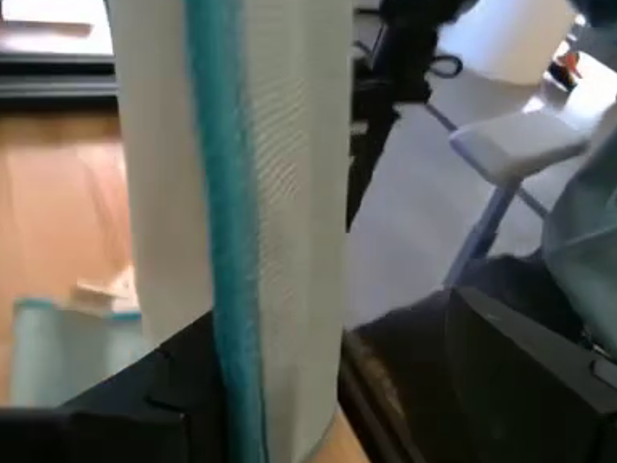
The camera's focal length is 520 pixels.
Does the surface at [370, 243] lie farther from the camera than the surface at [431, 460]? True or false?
True

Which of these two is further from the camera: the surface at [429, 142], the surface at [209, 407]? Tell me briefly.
The farther one is the surface at [429, 142].

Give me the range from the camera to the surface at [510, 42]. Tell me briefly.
Roughly 2.67 m from the viewpoint.

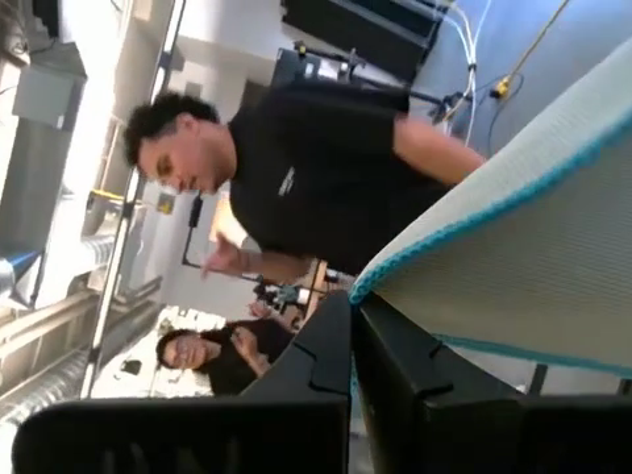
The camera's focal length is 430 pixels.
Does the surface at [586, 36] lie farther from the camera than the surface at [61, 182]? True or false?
False

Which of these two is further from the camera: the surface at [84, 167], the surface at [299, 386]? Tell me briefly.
The farther one is the surface at [84, 167].

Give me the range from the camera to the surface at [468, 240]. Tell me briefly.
Roughly 0.11 m from the viewpoint.

